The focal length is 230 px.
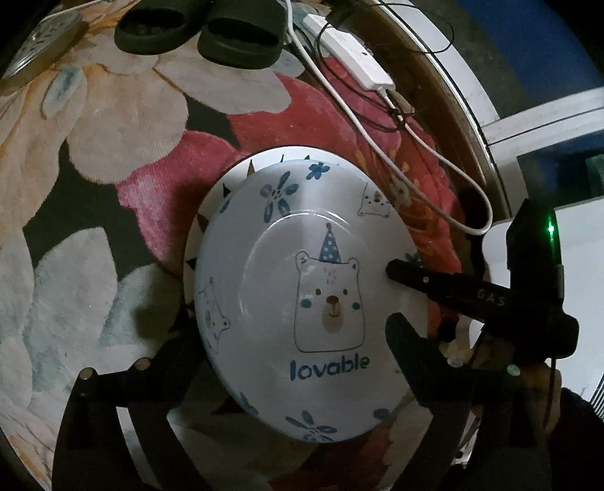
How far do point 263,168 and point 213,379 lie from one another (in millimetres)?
143

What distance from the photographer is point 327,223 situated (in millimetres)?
175

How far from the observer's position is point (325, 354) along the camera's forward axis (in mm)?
154

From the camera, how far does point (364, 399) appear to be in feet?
0.44

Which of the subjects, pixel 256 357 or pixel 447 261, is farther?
pixel 447 261

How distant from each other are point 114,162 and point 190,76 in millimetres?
110

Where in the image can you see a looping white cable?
[429, 148]

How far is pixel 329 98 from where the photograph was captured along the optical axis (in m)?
0.24

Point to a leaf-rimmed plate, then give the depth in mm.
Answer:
(234, 177), 133 mm

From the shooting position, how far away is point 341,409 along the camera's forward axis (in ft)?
0.41

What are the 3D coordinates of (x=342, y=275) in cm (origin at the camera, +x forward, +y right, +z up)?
(17.6, 3.2, -1.8)

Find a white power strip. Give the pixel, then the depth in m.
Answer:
[355,60], 0.254 m

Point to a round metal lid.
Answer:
[41, 41]

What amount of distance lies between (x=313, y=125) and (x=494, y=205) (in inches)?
16.65

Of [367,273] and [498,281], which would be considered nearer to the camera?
[367,273]

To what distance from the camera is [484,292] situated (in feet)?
0.35

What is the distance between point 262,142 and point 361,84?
0.22 meters

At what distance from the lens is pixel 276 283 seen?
15.0 centimetres

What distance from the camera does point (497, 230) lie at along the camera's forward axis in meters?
0.25

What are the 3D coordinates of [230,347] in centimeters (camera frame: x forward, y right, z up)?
(10.9, -3.6, -4.9)
